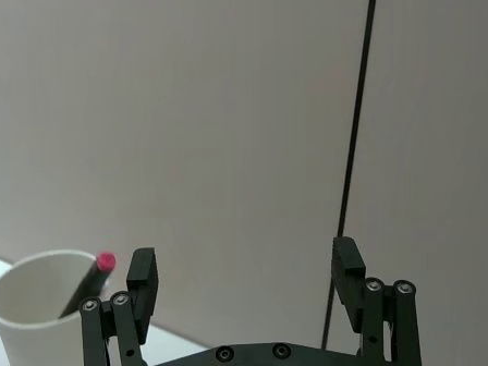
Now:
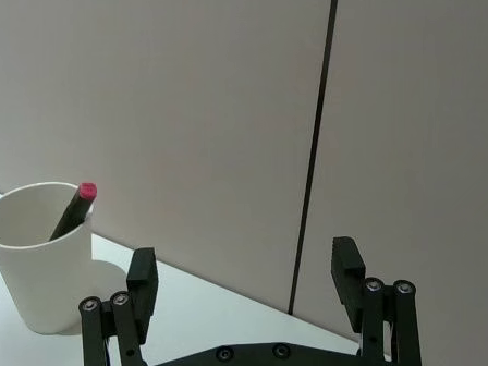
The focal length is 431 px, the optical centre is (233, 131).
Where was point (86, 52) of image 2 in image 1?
[106, 117]
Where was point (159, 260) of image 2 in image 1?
[174, 337]
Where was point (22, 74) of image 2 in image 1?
[37, 138]
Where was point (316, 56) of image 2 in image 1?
[348, 121]
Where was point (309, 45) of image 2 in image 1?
[341, 110]
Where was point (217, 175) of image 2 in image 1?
[240, 244]
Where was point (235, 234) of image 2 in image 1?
[259, 308]
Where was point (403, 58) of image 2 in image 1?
[440, 123]
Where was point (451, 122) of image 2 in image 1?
out of view
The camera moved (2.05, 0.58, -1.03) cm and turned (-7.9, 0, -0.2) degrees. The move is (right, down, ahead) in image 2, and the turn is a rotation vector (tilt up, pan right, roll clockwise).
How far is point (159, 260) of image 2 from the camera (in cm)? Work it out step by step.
Match in image 1: (174, 337)
Lens distortion: small
Corrected for the turn = (174, 337) rotated by (7.9, 0, 0.2) degrees = (177, 268)
Parallax in x = 177 - 159 = 18 px
Pixels from centre = 177 - 233 = -56 px
Depth = (focal length * move right - pixels from centre * move ahead) / parallax = (431 * 2.05 - (-56) * (-1.03)) / 18 = (883.55 - 57.68) / 18 = 825.87 / 18 = 45.9 cm
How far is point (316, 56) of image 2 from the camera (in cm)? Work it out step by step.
Match in image 1: (348, 121)
Lens distortion: small
Corrected for the turn = (348, 121) rotated by (7.9, 0, 0.2) degrees = (350, 61)
Parallax in x = 350 - 316 = 34 px
Pixels from centre = 350 - 233 = 117 px
Depth = (focal length * move right - pixels from centre * move ahead) / parallax = (431 * 2.05 - 117 * (-1.03)) / 34 = (883.55 - (-120.51)) / 34 = 1004.06 / 34 = 29.5 cm
